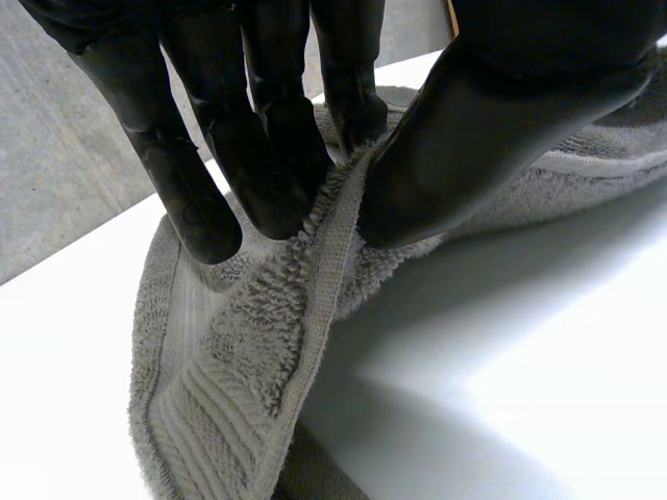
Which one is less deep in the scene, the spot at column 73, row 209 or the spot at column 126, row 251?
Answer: the spot at column 126, row 251
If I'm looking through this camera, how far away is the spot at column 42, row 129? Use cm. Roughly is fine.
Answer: 56 centimetres
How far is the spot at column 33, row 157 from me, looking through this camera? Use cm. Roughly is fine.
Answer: 56 centimetres
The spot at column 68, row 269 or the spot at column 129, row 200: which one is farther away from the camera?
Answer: the spot at column 129, row 200
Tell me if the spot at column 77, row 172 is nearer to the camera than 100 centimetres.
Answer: yes
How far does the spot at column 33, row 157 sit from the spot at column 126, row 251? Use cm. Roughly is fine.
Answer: 20 centimetres
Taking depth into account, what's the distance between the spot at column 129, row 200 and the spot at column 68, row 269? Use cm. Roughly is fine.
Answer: 17 centimetres
